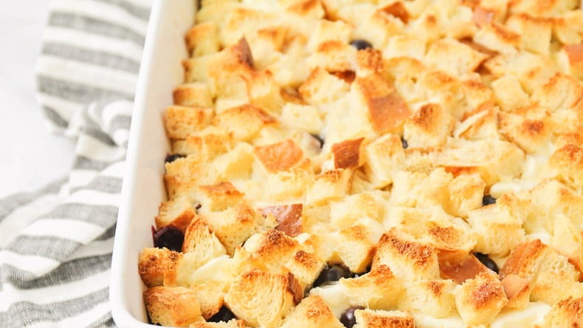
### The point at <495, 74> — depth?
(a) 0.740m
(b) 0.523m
a

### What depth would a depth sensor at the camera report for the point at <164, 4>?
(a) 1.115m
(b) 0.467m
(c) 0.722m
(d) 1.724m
c

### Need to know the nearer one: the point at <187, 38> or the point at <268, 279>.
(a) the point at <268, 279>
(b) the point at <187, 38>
a

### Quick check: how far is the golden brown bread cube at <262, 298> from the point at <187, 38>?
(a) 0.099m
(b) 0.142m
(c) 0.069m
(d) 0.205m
d

